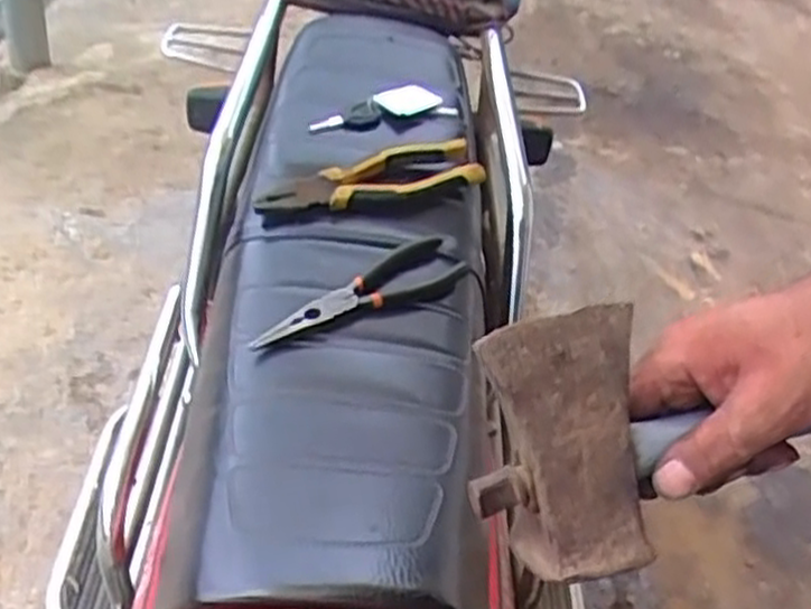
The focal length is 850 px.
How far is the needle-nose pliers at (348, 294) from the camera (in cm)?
65.9
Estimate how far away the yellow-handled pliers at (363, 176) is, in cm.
74.1
